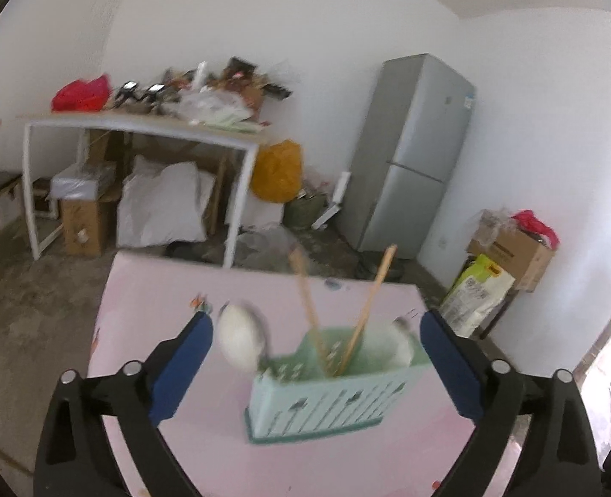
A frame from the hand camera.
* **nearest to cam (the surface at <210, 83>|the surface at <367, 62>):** the surface at <210, 83>
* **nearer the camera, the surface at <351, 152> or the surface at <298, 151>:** the surface at <298, 151>
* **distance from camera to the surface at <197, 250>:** 1.42 m
